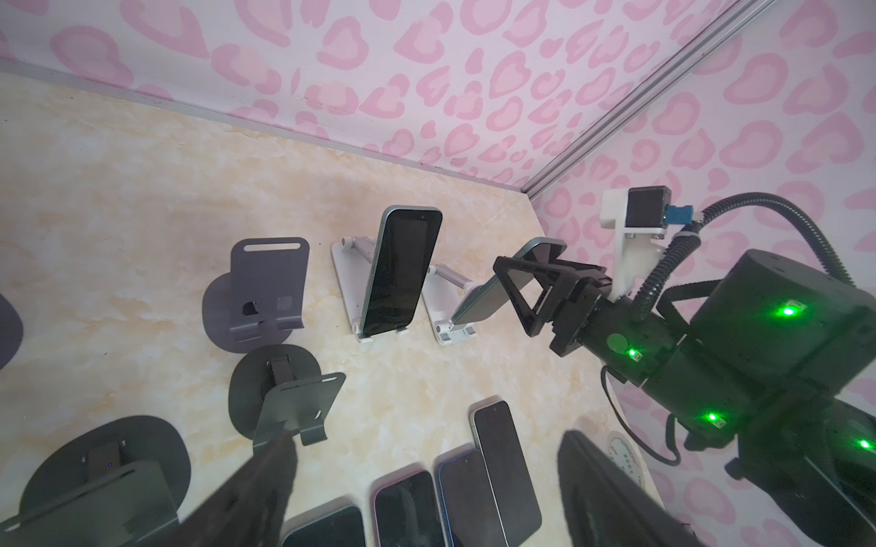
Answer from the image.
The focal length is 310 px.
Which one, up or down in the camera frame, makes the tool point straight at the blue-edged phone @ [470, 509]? down
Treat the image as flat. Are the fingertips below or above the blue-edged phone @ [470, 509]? above
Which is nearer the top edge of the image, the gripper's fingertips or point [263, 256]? point [263, 256]
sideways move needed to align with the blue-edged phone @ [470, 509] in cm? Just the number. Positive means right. +4.8
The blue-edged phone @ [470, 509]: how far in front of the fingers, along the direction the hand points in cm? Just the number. 13.4
